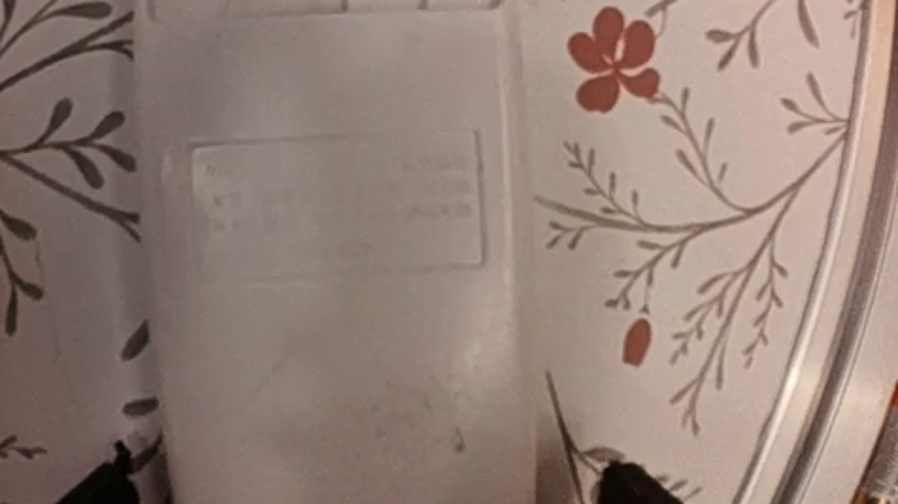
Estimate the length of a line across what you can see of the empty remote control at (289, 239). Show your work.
True size ~ 4.9 cm
Opposite edges: (151, 247), (520, 228)
Apparent size = sqrt((520 - 151)**2 + (247 - 228)**2) = 369 px
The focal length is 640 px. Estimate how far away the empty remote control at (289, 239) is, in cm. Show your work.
Depth = focal length * true size / apparent size = 640 * 4.9 / 369 = 8.5 cm
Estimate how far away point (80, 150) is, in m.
0.097
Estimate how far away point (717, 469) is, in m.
0.105
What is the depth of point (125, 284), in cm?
9.7
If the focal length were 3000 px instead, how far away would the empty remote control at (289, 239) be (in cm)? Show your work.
Depth = focal length * true size / apparent size = 3000 * 4.9 / 369 = 39.8 cm
